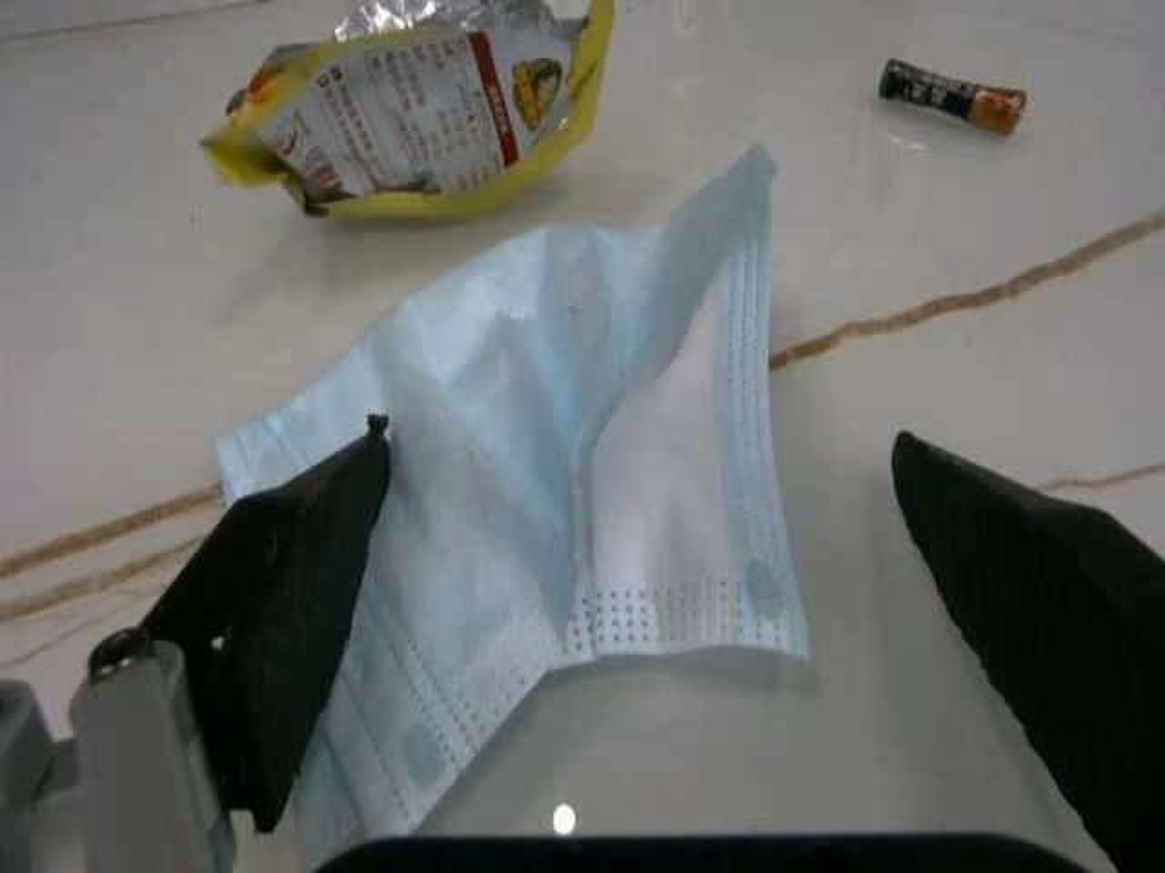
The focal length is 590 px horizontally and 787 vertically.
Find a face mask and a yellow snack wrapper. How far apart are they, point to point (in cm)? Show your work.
Face mask: at (579, 513), depth: about 11.9 cm
Yellow snack wrapper: at (434, 119), depth: about 16.8 cm
Gap in the image plane: about 9.0 cm
Depth gap = 16.8 - 11.9 = 4.9 cm
Total distance = sqrt(gap in the image plane^2 + depth gap^2) = sqrt(9.0^2 + 4.9^2) = 10.2 cm
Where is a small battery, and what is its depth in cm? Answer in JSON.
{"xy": [989, 108], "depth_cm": 19.3}
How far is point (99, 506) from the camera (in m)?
0.146
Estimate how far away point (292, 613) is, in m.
0.083
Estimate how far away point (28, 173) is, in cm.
24.7
